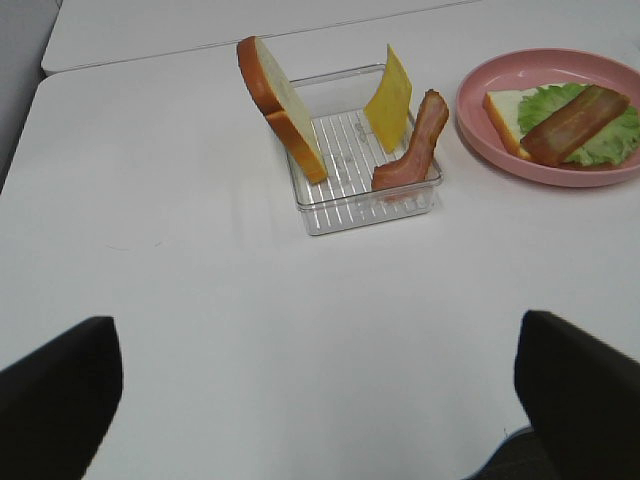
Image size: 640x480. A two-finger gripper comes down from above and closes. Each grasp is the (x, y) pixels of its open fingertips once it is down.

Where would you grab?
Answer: [[227, 84], [308, 99]]

